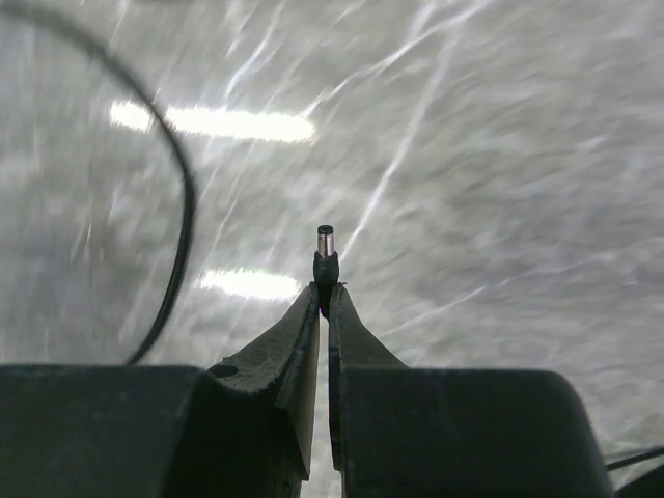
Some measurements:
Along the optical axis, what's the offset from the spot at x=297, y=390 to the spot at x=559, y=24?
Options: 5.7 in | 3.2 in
5.7 in
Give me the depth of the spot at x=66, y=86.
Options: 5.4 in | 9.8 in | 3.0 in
9.8 in
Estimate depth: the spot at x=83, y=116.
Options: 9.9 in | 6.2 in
9.9 in
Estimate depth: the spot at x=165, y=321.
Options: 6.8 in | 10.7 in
10.7 in
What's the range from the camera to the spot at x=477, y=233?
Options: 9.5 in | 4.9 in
9.5 in
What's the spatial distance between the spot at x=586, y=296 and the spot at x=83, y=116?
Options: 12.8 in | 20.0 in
12.8 in
